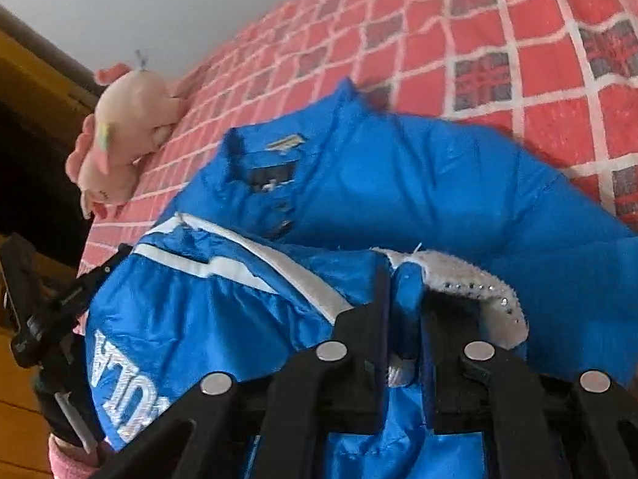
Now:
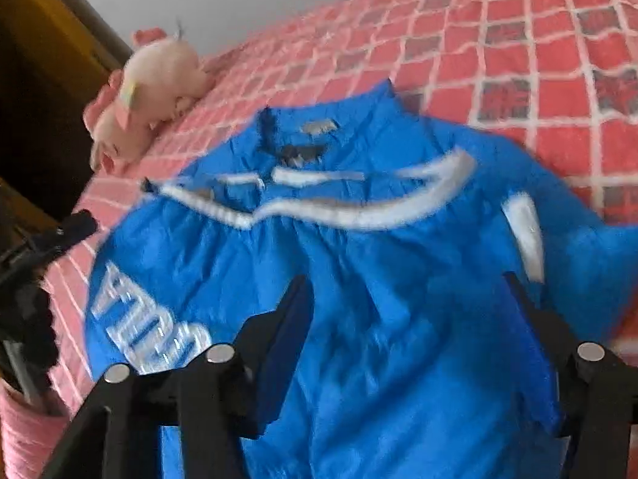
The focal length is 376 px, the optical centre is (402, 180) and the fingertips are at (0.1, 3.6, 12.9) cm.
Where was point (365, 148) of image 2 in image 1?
[332, 161]
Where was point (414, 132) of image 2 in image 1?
[382, 135]
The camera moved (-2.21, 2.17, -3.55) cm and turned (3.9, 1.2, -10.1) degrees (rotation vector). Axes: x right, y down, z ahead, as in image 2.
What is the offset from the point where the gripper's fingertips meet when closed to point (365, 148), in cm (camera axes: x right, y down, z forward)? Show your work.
Same point in image 1: (332, 161)
Lens distortion: small
With the camera's turn undone = (332, 161) rotated by (-3.9, -1.2, 10.1) degrees = (326, 174)
Parallax in x = 326 - 365 = -39 px
Pixels from centre = 326 - 402 = -76 px
Depth = (focal length · move right - pixels from centre · move ahead) / parallax = (376 · (-2.21) - (-76) · (-3.55)) / (-39) = (-830.96 - 269.8) / (-39) = -1100.76 / (-39) = 28.2 cm
Right of the camera = (x - centre x) · depth / focal length = (365 - 402) · 28.2 / 376 = -2.8 cm
Down from the camera = (y - centre y) · depth / focal length = (148 - 180) · 28.2 / 376 = -2.4 cm
From the fingertips = (right, down, depth) - fingertips = (-2.8, -2.4, 28.2) - (0.1, 3.6, 12.9) = (-2.9, -6.0, 15.3) cm
Would closing now pinch that exact spot? no
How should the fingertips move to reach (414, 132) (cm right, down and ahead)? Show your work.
Same point in image 1: (382, 135)
Lens distortion: small
With the camera's turn undone = (382, 135) rotated by (-3.9, -1.2, 10.1) degrees = (380, 157)
Parallax in x = 380 - 414 = -34 px
Pixels from centre = 380 - 402 = -22 px
Depth = (focal length · move right - pixels from centre · move ahead) / parallax = (376 · (-2.21) - (-22) · (-3.55)) / (-34) = (-830.96 - 78.1) / (-34) = -909.06 / (-34) = 26.7 cm
Right of the camera = (x - centre x) · depth / focal length = (414 - 402) · 26.7 / 376 = 0.9 cm
Down from the camera = (y - centre y) · depth / focal length = (132 - 180) · 26.7 / 376 = -3.4 cm
From the fingertips = (right, down, depth) - fingertips = (0.9, -3.4, 26.7) - (0.1, 3.6, 12.9) = (0.8, -7.0, 13.8) cm
Would closing now pinch that exact spot? no
